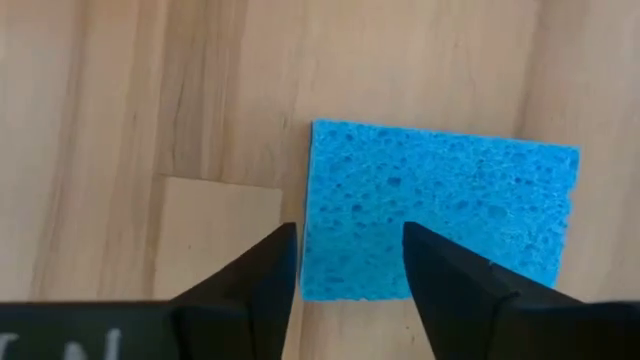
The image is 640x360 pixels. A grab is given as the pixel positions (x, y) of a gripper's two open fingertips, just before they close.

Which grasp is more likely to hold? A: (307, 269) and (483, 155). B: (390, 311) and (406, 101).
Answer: B

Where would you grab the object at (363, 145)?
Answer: [[425, 257], [443, 104]]

